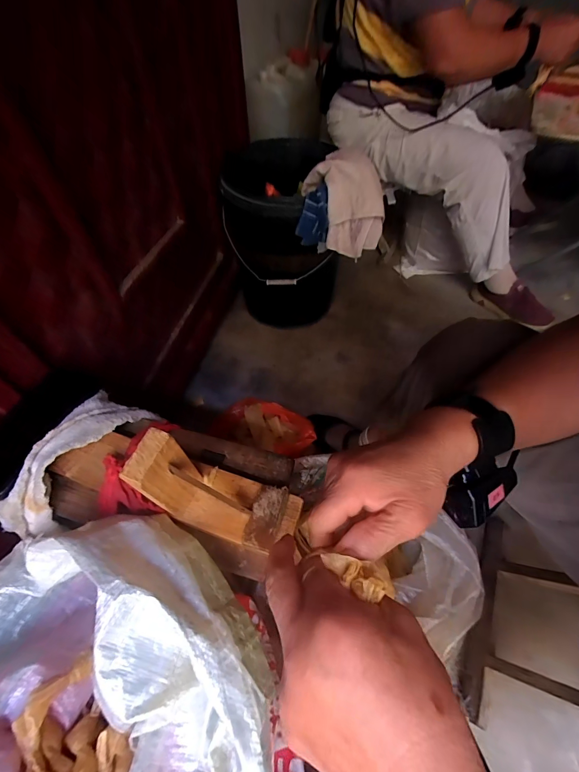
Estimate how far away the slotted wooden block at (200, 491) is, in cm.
28.7
